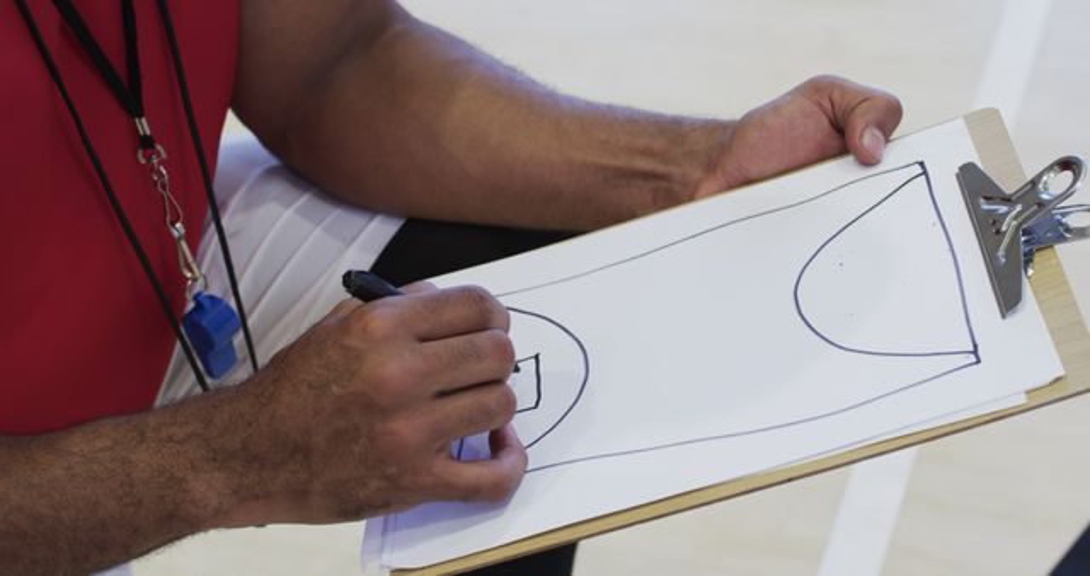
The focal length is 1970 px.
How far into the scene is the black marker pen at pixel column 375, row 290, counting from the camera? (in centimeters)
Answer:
83 centimeters
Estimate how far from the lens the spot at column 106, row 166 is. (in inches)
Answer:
37 inches
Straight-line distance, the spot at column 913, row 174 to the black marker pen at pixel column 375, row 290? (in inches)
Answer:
10 inches
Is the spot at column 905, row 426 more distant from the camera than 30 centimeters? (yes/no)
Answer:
yes
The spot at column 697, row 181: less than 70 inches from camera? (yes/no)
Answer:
yes
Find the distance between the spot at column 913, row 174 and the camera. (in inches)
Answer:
35 inches
